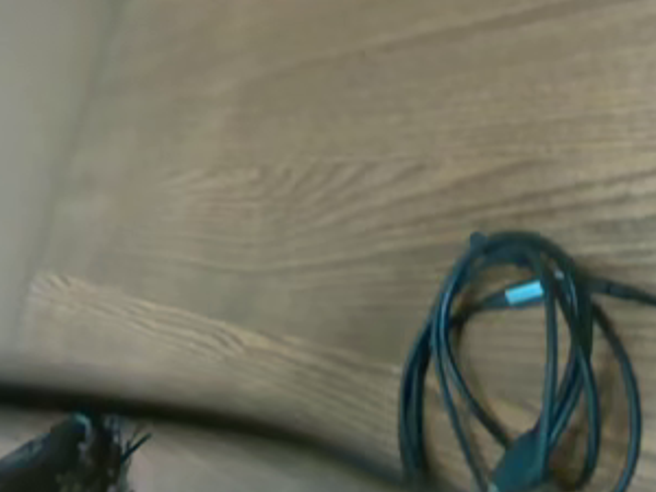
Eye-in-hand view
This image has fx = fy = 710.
### Is the camera more than 30 inches away from pixel column 455, row 333? Write 1 for yes and 0 for no.
0

### Next, the distance between pixel column 130, row 390 and pixel column 141, row 75.
Looks like 14.9 inches.

### 20 inches: is pixel column 584, row 169 farther than that from the camera? Write 1 for yes and 0 for no.
0

### Going by depth from the camera, is pixel column 141, row 75 the nearer one relative to pixel column 331, row 36? Write 1 for yes and 0 for no.
0

### How far away does pixel column 213, row 156 sit from the point where this was shot?
25.4 inches or so.

### Compared with pixel column 130, row 390, is pixel column 528, row 79 closer to the camera? Write 1 for yes and 0 for no.
1

### Estimate the true distance between pixel column 455, row 333 and pixel column 528, row 79.
5.7 inches

### What's the as-the-crow-flies distance from pixel column 331, row 36 to pixel column 584, row 169?
About 10.9 inches.

